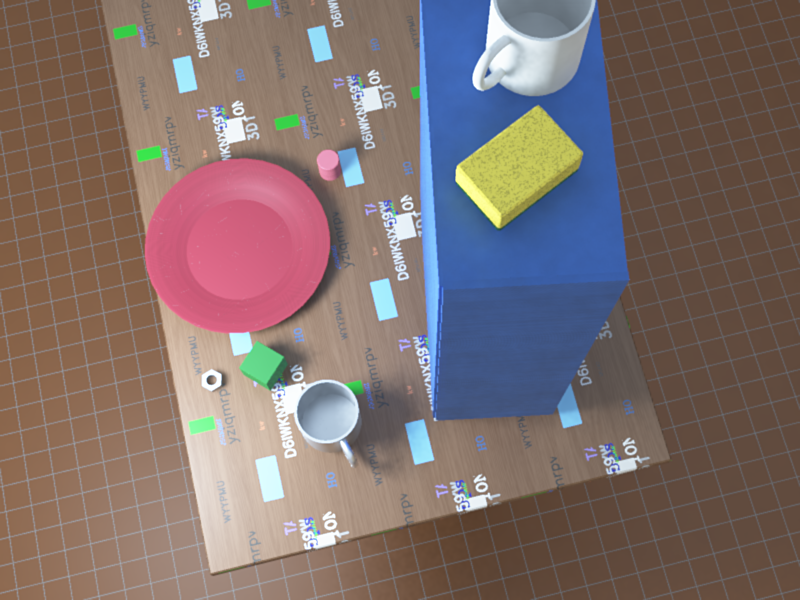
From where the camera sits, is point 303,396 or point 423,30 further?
point 303,396

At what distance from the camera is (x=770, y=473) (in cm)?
215.3

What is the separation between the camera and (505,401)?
148.1 centimetres

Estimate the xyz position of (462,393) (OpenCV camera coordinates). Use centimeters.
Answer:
(7.8, 11.6, 142.0)

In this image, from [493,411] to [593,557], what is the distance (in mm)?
698

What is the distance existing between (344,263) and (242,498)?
363mm

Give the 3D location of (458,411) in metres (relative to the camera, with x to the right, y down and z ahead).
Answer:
(0.078, 0.149, 1.530)

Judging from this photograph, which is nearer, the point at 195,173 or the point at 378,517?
the point at 378,517

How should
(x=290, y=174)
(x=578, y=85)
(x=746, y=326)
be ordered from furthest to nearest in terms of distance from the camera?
1. (x=746, y=326)
2. (x=290, y=174)
3. (x=578, y=85)

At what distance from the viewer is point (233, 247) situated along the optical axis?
1.661 meters

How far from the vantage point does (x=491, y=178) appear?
98.7 centimetres

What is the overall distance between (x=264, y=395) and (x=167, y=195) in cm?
32.8

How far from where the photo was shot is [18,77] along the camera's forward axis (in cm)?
242.2

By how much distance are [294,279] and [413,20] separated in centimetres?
45.5

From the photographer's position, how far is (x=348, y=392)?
1528 mm

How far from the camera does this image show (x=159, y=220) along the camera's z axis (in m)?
1.657

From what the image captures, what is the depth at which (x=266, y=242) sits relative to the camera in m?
1.662
